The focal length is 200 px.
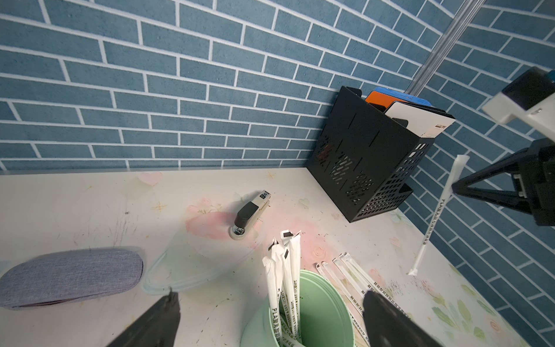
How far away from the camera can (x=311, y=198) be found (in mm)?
618

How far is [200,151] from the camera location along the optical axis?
542mm

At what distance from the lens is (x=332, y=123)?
1.977ft

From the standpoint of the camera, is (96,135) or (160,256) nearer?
(160,256)

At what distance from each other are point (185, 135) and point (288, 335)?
456 mm

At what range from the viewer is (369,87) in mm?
648

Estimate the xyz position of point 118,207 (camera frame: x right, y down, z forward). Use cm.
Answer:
(-32.9, 6.5, 39.1)

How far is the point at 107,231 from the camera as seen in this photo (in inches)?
13.75

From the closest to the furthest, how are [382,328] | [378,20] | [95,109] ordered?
[382,328] < [95,109] < [378,20]

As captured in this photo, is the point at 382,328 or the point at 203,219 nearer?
the point at 382,328

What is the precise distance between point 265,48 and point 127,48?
26.6 centimetres

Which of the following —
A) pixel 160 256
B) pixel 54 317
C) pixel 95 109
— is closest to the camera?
pixel 54 317

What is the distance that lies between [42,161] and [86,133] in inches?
4.49

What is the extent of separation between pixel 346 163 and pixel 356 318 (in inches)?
13.87

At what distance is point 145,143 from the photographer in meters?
0.468

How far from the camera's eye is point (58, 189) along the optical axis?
1.237ft

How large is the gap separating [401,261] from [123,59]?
0.783m

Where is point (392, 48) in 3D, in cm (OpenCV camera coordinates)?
(32.4, -32.9, 59.1)

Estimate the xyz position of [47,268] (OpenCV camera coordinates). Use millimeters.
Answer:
(-332, 127, 263)

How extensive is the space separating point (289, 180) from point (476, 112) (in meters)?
0.565

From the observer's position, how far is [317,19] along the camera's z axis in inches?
18.21

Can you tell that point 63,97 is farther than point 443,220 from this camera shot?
No

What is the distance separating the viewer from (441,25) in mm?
607
